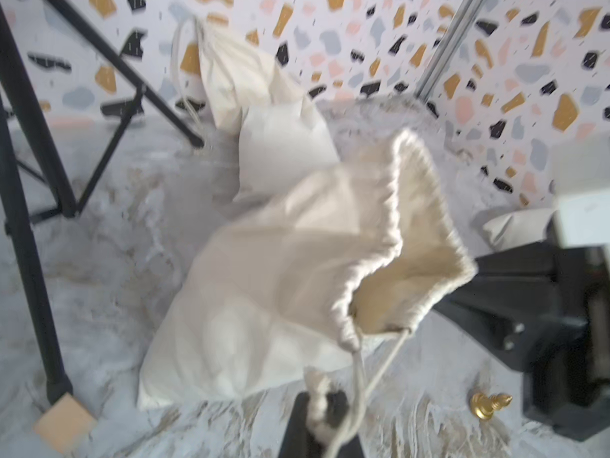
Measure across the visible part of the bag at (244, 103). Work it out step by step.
Physical span ≈ 14.4 cm
Edge pixels: (211, 113), (301, 87)
Span in the image = sqrt((301 - 211)^2 + (113 - 87)^2) = 94 px
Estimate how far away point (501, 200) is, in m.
0.678
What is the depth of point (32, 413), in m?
0.293
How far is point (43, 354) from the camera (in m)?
0.272
